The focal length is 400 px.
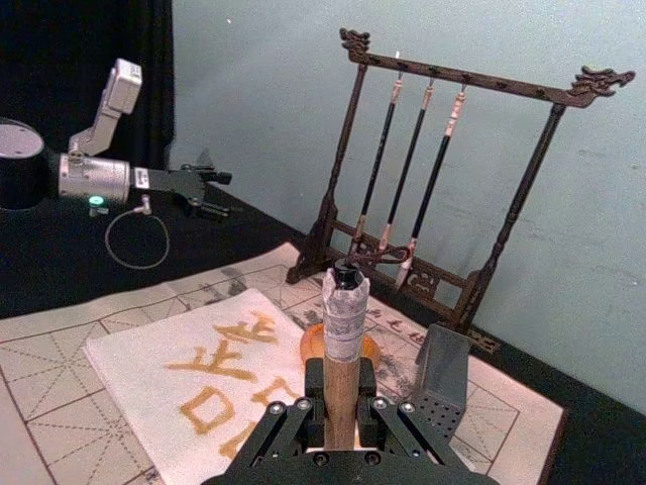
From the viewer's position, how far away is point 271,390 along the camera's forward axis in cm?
41.1

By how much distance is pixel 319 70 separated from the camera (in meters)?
0.731

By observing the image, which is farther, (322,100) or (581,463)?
(322,100)

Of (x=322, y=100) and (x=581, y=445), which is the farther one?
(x=322, y=100)

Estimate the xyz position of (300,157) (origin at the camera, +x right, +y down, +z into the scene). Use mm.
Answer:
(-41, -173, 803)

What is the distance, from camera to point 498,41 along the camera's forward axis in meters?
0.534

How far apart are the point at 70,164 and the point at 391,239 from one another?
0.489 metres

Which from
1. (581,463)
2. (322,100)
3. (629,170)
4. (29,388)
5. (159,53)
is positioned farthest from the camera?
(159,53)

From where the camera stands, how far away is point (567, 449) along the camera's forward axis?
421 millimetres

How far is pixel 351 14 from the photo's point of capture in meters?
0.666

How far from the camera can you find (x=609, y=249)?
0.499 m

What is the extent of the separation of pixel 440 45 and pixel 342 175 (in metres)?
0.267

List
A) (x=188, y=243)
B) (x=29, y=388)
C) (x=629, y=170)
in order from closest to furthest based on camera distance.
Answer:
1. (x=29, y=388)
2. (x=629, y=170)
3. (x=188, y=243)

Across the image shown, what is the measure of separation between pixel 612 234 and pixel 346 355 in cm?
51.4

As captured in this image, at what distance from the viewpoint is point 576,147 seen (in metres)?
0.500

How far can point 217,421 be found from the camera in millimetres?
364

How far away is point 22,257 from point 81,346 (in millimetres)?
225

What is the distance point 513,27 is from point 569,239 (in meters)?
0.290

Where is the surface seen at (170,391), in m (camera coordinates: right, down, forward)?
(-0.147, 0.145, 0.386)

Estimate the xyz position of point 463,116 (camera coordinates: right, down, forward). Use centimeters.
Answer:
(21.1, -18.6, 58.3)

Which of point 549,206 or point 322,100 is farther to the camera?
point 322,100

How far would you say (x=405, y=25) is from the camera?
24.09 inches

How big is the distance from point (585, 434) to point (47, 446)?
0.540 m
